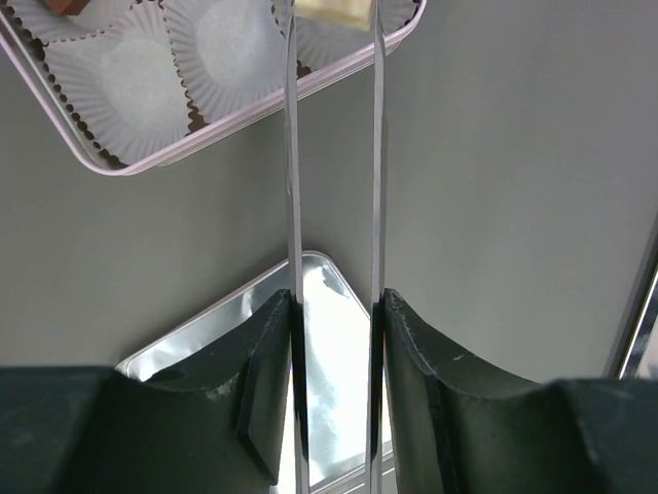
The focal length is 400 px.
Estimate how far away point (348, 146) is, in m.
0.246
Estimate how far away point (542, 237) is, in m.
0.264
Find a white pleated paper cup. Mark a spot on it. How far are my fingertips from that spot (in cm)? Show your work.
Where the fingertips would meet: at (336, 299), depth ≈ 14.9 cm
White pleated paper cup: at (229, 43), depth ≈ 22.0 cm
Ahead = object depth - fingertip depth = 22.0 - 14.9 = 7.1 cm
Right of the fingertips ≈ -5.9 cm
Down from the fingertips ≈ -13.2 cm
Straight-line distance = √(ahead² + right² + down²) = √(7.1² + (-5.9)² + (-13.2)²) = 16.1 cm
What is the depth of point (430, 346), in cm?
9.2
